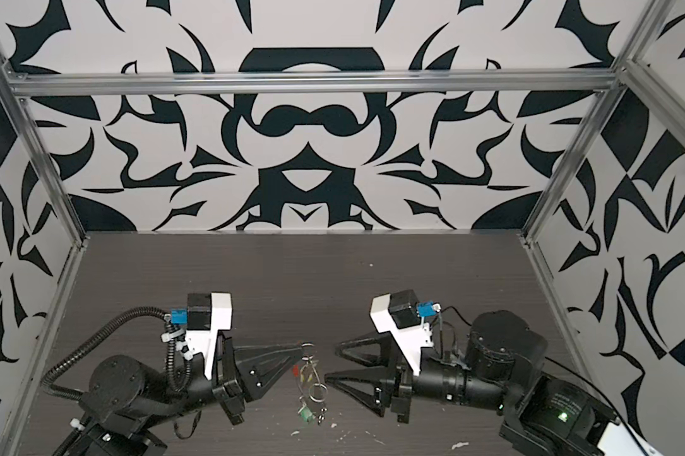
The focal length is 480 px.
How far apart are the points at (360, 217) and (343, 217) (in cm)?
4.3
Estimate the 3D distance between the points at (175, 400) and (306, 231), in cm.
80.7
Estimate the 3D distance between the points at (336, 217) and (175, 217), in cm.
41.6
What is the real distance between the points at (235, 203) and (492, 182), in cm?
62.9
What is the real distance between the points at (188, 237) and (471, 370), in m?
0.90
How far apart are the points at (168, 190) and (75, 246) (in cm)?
32.2
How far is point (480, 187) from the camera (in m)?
1.19
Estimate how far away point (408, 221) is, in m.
1.26
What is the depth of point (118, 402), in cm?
46.5
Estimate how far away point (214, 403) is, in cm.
54.2
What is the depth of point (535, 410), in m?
0.49
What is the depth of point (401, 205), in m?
1.22
